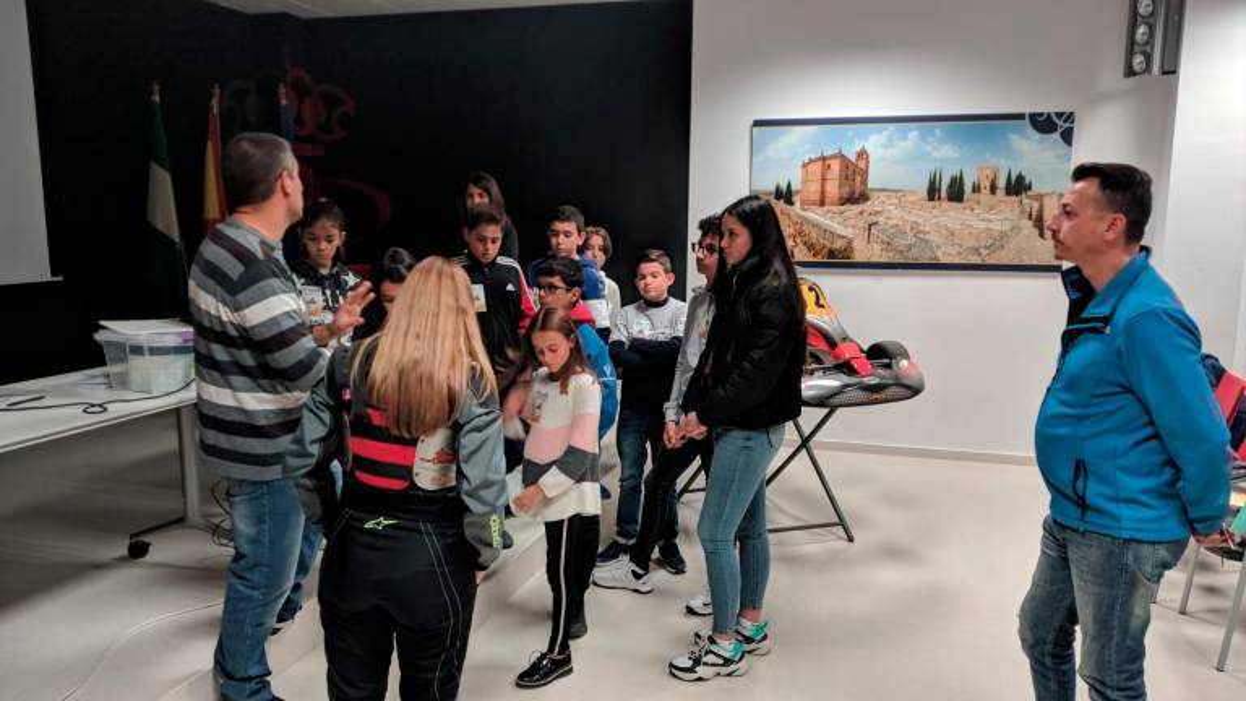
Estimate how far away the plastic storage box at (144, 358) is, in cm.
312.9
